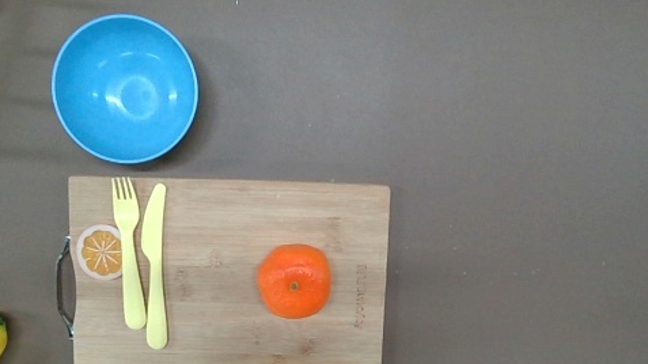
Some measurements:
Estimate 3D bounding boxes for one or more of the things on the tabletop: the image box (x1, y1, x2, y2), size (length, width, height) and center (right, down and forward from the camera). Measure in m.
- blue bowl: [52, 14, 198, 163]; [0.130, 0.128, 0.051]; [-0.187, -0.087, 0.514] m

